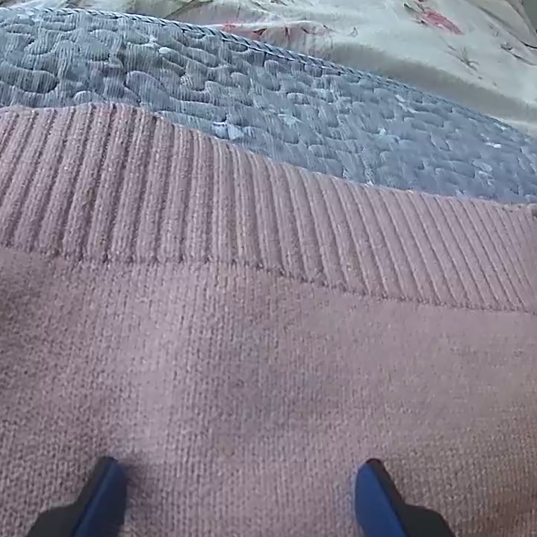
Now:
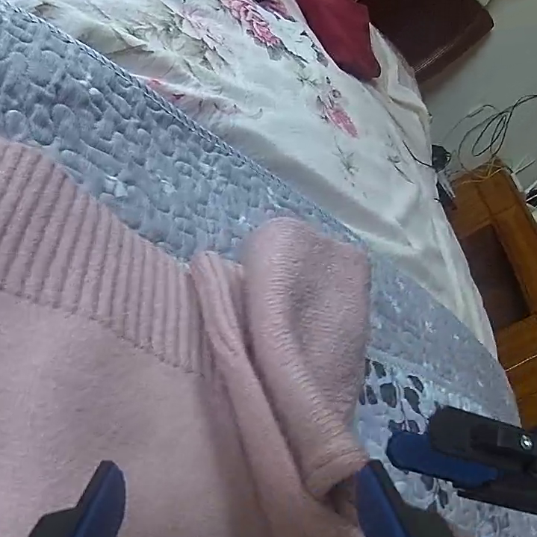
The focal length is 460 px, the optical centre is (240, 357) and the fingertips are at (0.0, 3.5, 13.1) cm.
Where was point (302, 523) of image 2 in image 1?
out of view
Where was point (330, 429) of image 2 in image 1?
out of view
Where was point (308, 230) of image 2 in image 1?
[458, 130]
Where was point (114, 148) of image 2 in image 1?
[212, 96]
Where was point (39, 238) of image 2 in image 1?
[141, 190]
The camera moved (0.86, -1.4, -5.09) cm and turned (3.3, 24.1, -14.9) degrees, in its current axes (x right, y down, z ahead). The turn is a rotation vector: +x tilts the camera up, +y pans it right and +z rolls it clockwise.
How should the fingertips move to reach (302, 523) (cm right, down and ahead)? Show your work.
In image 1: out of view, so can't triangulate
Depth ≈ 18.7 cm
Right of the camera ≈ 2.7 cm
Down from the camera ≈ 7.1 cm
From the fingertips = (right, down, depth) - fingertips = (2.7, 7.1, 18.7) - (0.0, 3.5, 13.1) = (2.7, 3.6, 5.6) cm
Is that point where the fingertips would close? no
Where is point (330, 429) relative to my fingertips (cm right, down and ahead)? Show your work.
In image 1: out of view, so can't triangulate
Depth ≈ 19.0 cm
Right of the camera = (x - centre x) * depth / focal length = (330 - 240) * 19.0 / 460 = 3.7 cm
Down from the camera = (y - centre y) * depth / focal length = (429 - 357) * 19.0 / 460 = 3.0 cm
From the fingertips = (right, down, depth) - fingertips = (3.7, 3.0, 19.0) - (0.0, 3.5, 13.1) = (3.7, -0.5, 5.9) cm
Is that point where the fingertips would close? no
